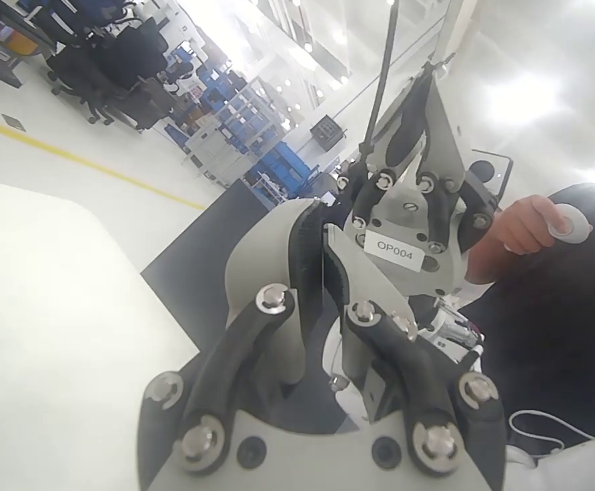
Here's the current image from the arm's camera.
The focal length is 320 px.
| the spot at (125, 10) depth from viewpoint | 129 in |
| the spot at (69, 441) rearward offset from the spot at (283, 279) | 9 in |
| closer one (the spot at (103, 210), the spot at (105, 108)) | the spot at (103, 210) |
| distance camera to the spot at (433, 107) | 5 in |
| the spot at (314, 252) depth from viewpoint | 5 in |
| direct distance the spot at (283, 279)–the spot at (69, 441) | 14 in |
